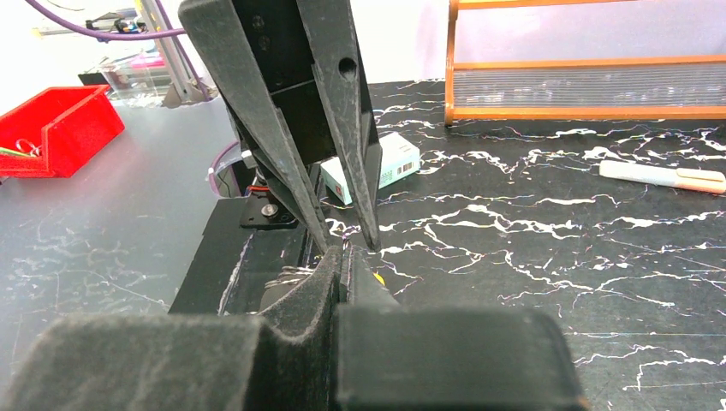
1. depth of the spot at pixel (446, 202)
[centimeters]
around 43.3 centimeters
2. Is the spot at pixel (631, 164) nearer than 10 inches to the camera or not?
no
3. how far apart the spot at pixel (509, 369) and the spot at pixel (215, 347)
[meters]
around 0.025 meters
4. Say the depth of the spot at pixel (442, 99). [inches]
around 24.3 inches
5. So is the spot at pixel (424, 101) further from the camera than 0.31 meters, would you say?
yes
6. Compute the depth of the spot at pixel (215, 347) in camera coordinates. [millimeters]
around 32 millimeters
